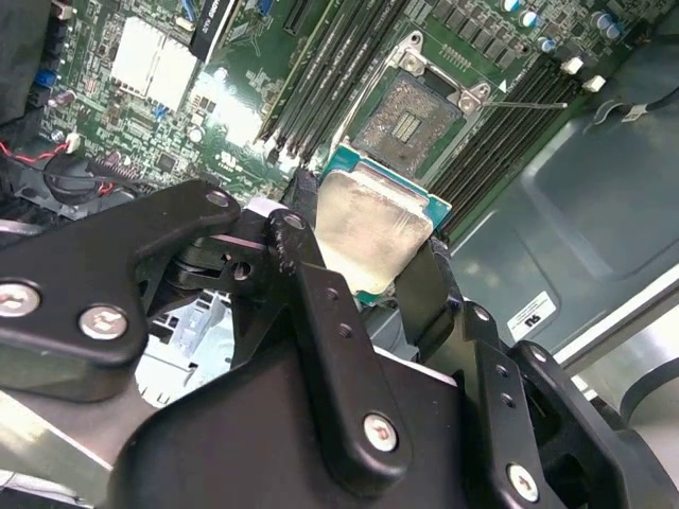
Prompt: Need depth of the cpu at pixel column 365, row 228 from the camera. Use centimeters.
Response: 14.5 cm

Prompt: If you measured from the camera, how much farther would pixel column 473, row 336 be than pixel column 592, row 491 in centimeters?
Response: 2.3 cm

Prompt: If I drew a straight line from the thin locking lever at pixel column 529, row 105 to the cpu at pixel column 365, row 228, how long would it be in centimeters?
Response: 19.6 cm

